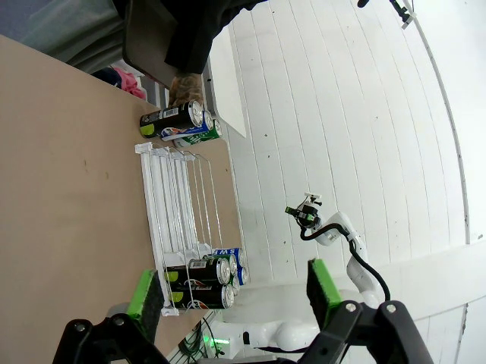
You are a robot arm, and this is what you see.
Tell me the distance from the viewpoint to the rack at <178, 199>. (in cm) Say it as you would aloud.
seventy centimetres
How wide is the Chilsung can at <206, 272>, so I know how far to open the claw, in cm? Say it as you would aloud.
five centimetres
